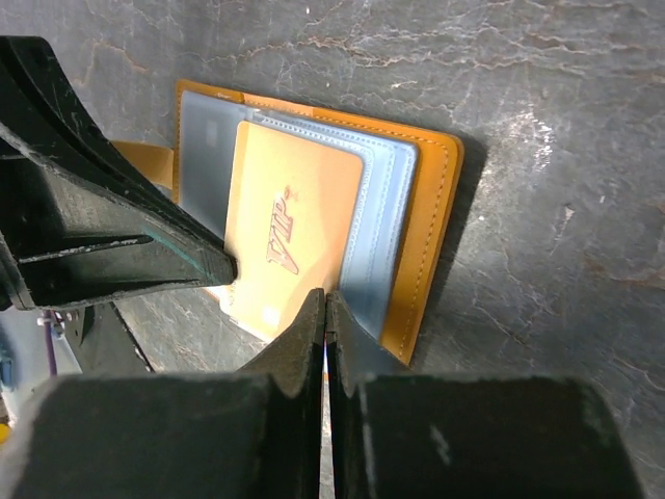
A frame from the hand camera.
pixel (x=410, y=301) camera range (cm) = 13
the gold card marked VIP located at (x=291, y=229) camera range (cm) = 15
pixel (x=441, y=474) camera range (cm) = 3
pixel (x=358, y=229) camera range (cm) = 13
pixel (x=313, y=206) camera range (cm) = 14
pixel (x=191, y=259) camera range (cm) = 17
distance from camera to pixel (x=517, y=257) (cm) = 11
